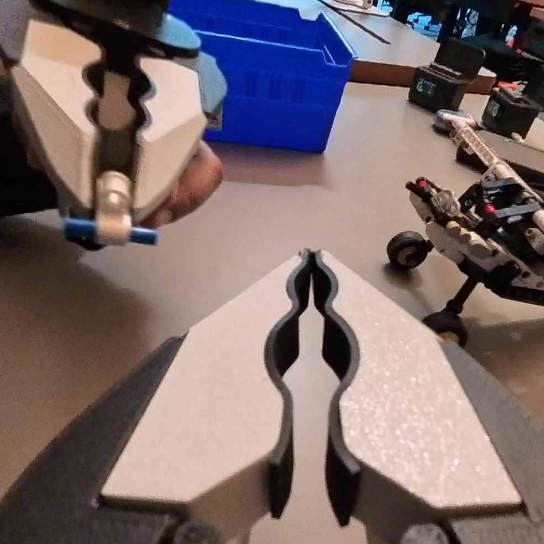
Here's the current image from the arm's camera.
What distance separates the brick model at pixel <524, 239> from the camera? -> About 10.2 in
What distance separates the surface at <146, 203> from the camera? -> About 5.5 in
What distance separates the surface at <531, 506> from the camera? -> About 2.3 in
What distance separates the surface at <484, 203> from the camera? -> About 10.3 in
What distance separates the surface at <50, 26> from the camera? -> About 7.5 in
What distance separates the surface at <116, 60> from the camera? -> About 8.4 in
